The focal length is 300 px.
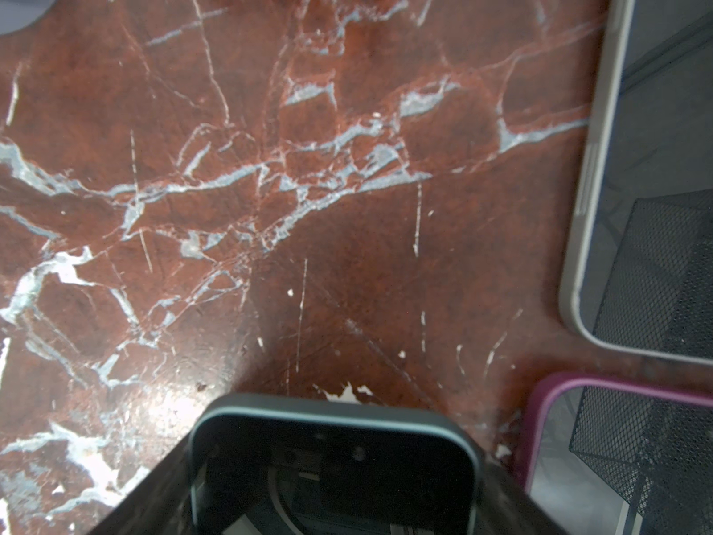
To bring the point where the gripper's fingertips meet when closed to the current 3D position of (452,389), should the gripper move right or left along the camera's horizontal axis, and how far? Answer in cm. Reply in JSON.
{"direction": "right", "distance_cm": 4.2}

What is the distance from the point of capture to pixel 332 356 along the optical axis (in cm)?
9.8

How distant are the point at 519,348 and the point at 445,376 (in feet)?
0.078

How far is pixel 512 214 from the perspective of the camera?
9.7 centimetres

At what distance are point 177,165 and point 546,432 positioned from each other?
136 mm

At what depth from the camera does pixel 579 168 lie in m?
0.097

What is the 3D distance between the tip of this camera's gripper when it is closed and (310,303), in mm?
40

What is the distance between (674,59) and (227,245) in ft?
0.434

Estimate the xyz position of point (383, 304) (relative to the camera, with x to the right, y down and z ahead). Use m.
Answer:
(0.008, 0.011, 0.098)

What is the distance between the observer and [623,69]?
0.294ft

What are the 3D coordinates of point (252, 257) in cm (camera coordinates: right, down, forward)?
(-3.5, -0.3, 9.6)

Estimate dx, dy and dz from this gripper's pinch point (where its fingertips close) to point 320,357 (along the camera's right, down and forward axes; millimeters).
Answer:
(0, -23, 5)

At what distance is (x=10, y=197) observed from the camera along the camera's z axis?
0.093 m

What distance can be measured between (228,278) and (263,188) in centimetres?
3.0

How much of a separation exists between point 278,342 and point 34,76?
119 mm

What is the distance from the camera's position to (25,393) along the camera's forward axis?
3.79 inches

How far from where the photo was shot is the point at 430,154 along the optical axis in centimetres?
9.6

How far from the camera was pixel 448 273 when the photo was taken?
0.098 m

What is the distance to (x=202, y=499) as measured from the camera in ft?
0.257

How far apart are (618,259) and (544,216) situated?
0.068ft

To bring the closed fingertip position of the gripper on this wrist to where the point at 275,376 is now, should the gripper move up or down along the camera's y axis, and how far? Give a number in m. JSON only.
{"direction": "up", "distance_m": 0.017}

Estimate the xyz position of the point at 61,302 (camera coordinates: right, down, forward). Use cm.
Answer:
(-10.4, 1.1, 9.5)
